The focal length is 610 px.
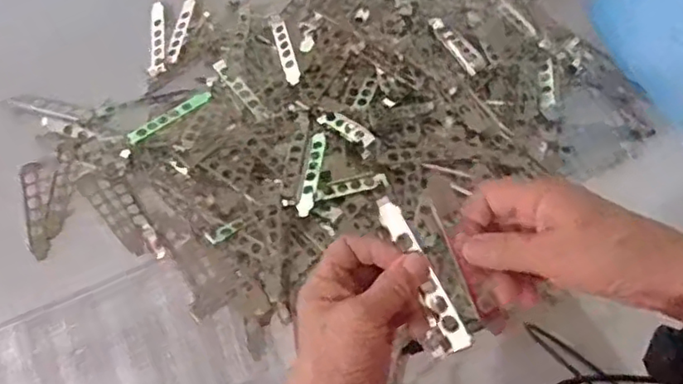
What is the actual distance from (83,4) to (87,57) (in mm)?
75

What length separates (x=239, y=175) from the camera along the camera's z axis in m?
0.70

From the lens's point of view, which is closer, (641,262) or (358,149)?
(641,262)

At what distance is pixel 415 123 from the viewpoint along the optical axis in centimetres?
74.2

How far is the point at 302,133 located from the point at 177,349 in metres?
0.29

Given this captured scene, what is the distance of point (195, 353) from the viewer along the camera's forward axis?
64.1 cm

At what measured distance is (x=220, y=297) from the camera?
66.1 cm

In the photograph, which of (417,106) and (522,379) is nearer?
(522,379)

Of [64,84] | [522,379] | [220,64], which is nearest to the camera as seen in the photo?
[522,379]

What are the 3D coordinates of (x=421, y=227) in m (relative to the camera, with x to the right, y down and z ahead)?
(0.091, 0.041, 0.695)

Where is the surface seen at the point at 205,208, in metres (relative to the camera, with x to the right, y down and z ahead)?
(-0.157, 0.019, 0.696)

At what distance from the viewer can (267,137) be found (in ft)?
2.39

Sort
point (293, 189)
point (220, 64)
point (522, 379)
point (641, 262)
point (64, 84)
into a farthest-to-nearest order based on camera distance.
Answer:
point (64, 84) > point (220, 64) > point (293, 189) > point (522, 379) > point (641, 262)

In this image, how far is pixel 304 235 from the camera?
671 mm

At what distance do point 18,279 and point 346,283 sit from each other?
0.43 meters

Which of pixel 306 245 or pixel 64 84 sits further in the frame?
pixel 64 84

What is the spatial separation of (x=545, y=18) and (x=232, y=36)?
441 mm

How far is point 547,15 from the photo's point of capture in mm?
873

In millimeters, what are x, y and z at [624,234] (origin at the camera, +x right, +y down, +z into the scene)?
(163, 25, 351)

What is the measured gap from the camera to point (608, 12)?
30.29 inches

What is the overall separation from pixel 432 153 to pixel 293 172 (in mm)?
170

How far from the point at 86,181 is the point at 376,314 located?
0.47 meters

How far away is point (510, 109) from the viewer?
2.598 feet
